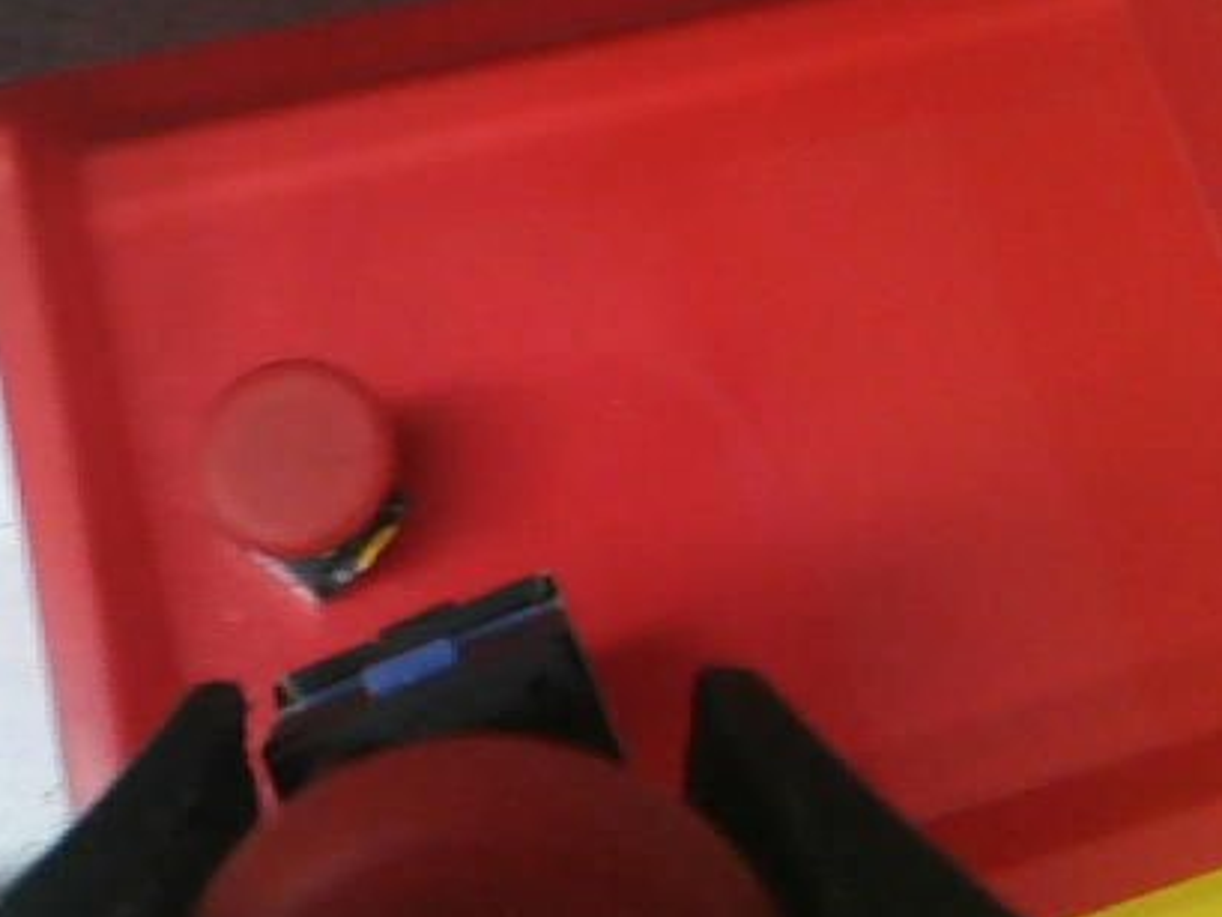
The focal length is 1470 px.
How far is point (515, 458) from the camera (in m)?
0.36
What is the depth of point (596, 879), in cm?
8.2
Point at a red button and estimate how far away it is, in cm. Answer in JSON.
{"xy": [300, 446], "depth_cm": 28.1}
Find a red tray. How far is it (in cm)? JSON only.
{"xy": [903, 297], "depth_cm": 38.3}
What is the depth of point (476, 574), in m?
0.35
